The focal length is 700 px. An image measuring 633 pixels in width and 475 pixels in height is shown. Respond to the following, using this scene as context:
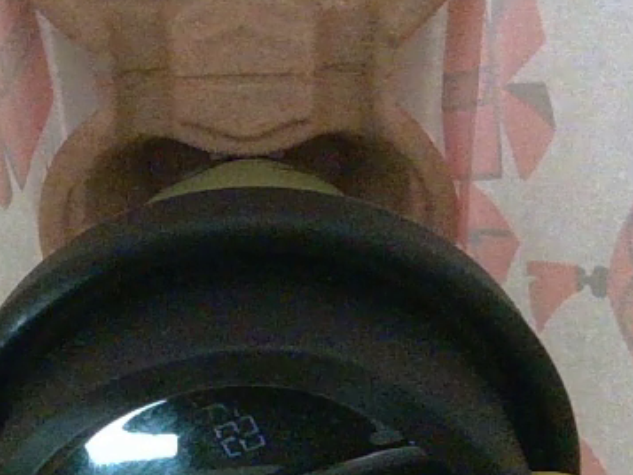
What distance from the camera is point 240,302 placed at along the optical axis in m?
0.074

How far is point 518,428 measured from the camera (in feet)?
0.303

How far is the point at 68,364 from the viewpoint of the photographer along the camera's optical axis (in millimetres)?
74

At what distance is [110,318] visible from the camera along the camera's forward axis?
7.6 centimetres

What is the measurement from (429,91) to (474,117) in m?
0.015

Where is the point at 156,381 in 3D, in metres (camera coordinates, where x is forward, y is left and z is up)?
(0.069, 0.016, -0.014)

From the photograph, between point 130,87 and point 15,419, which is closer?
point 15,419

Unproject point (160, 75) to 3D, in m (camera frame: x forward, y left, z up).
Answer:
(0.157, 0.036, 0.037)

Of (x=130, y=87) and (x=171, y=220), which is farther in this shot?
(x=130, y=87)

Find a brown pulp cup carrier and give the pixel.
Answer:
(233, 22)

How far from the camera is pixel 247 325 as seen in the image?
2.80 inches

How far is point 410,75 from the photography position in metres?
0.199

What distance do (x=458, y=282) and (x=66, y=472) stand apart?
0.049m

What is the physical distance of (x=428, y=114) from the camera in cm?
20.4

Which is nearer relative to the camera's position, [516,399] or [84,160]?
[516,399]

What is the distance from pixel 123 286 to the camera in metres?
0.078

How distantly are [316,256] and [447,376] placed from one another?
0.019 m

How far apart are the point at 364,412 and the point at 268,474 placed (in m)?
0.013
